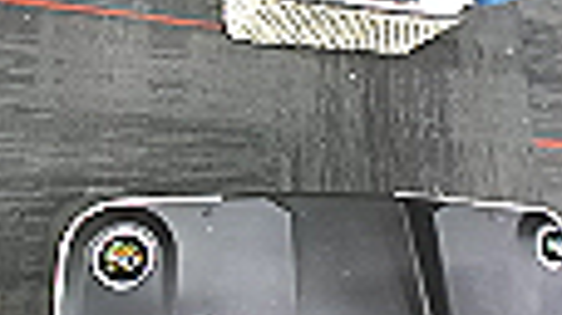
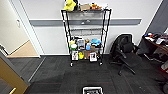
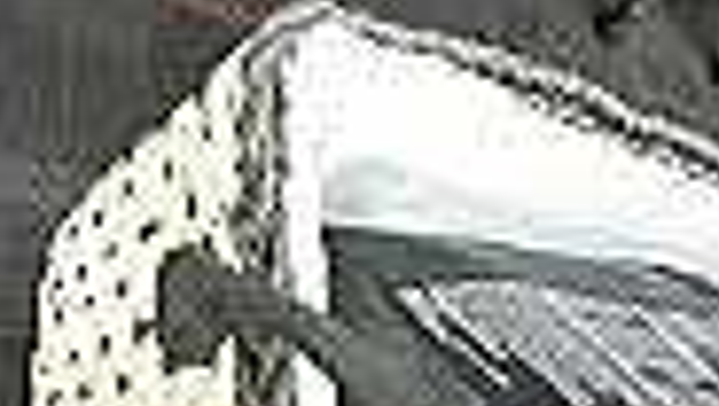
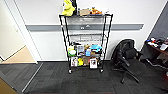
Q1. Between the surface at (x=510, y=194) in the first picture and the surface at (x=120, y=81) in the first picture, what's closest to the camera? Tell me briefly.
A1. The surface at (x=120, y=81) in the first picture, I think.

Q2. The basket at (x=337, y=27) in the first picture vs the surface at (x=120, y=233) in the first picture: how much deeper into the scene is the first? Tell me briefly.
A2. Roughly 343 mm farther from the camera.

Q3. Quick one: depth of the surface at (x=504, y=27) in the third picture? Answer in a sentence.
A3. The camera is 1259 mm from the surface at (x=504, y=27) in the third picture.

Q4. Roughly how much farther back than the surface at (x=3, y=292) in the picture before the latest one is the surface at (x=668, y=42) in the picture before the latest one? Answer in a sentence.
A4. I'd say 862 mm.

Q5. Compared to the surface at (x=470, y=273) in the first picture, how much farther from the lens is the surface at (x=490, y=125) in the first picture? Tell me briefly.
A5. Something like 430 mm.

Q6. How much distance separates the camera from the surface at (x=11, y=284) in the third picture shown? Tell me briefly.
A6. 711 mm or so.

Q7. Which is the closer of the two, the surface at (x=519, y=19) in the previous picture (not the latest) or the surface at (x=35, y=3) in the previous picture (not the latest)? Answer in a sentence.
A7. That would be the surface at (x=35, y=3) in the previous picture (not the latest).

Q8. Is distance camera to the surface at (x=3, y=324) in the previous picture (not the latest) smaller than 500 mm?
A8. no

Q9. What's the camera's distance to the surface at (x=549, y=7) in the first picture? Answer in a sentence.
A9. Its depth is about 1119 mm.

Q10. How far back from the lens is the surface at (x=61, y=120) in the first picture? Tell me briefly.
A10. Depth: 658 mm.

